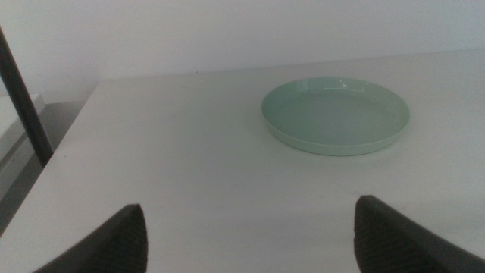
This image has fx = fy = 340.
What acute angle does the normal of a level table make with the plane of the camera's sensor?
32 degrees

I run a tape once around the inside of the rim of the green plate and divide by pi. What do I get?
182 millimeters

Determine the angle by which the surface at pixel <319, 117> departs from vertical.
90 degrees

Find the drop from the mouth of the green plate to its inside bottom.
15 millimeters

